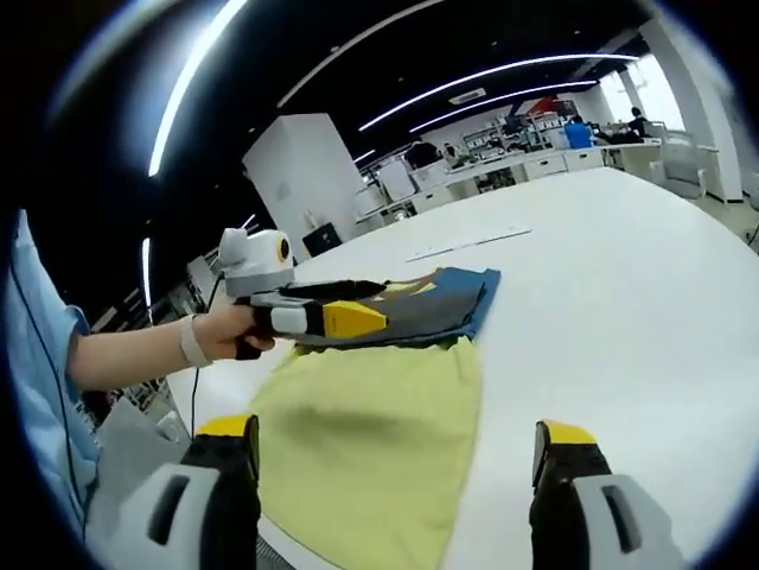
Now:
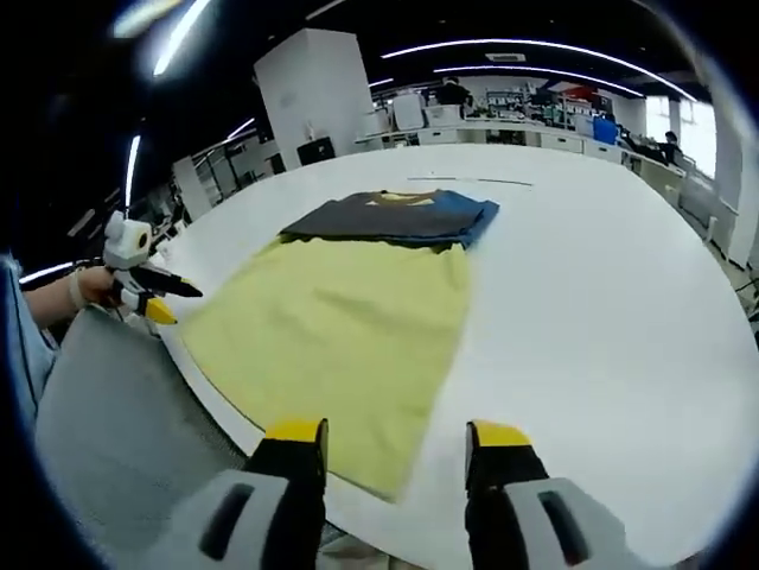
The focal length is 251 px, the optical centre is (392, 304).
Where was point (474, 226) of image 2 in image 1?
[478, 307]
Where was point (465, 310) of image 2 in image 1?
[480, 411]
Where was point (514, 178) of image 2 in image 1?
[509, 230]
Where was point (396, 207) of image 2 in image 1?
[401, 299]
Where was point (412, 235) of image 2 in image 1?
[418, 334]
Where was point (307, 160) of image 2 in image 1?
[315, 251]
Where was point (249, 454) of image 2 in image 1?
[292, 563]
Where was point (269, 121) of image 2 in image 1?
[270, 216]
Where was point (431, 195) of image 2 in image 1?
[432, 277]
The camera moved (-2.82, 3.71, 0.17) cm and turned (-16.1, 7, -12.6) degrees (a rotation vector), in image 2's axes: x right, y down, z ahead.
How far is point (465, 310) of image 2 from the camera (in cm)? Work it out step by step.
In image 1: (480, 411)
Lens distortion: too large to triangulate
Depth ≈ 20.0 cm
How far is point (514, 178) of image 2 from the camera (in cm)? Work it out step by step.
In image 1: (509, 230)
Lens distortion: too large to triangulate
Depth ≈ 44.2 cm
